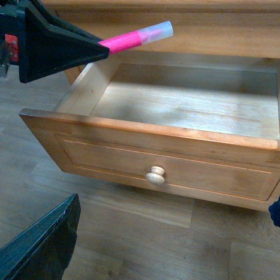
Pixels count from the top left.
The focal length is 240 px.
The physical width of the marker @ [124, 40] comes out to 1.5 centimetres.
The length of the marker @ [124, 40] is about 7.0 centimetres.
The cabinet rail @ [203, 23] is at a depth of 31.2 centimetres.
